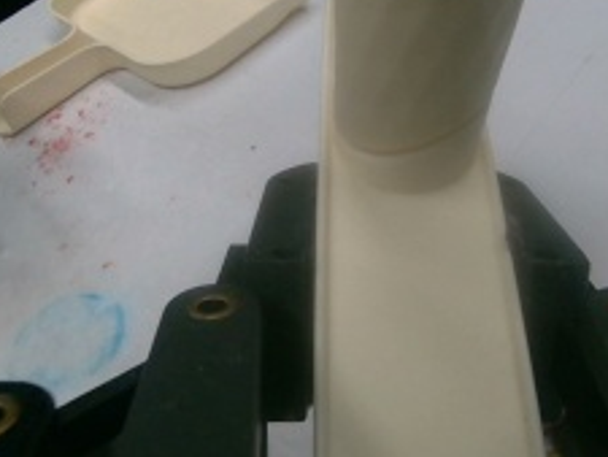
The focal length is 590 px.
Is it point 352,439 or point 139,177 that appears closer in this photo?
point 352,439

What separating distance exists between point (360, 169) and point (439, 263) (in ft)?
0.066

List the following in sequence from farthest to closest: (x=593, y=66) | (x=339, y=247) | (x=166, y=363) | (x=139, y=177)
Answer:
(x=139, y=177) → (x=593, y=66) → (x=339, y=247) → (x=166, y=363)

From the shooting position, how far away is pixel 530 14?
289mm

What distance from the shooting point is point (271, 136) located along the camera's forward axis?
0.927ft

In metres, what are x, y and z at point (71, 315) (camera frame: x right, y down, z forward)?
(-0.093, 0.035, 0.246)

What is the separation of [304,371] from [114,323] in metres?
0.174

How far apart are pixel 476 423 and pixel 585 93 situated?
0.220 m

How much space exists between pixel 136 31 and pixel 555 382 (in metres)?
0.365

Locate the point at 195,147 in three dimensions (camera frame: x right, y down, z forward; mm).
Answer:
(-53, -40, 293)

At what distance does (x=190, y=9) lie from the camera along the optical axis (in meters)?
0.380

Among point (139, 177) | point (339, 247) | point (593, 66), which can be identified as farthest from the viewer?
point (139, 177)

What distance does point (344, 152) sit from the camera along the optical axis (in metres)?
0.094

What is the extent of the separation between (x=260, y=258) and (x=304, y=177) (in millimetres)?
27

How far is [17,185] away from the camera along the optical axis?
31.0 cm

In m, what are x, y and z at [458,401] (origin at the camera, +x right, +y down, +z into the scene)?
(0.019, 0.021, 0.071)

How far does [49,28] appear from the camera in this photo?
0.411 meters

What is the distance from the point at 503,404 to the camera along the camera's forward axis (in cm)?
7.0

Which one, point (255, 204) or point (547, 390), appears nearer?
point (547, 390)

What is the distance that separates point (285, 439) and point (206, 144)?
0.155m

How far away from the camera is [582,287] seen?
77mm

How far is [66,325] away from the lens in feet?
0.798

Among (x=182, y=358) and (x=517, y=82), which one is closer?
(x=182, y=358)
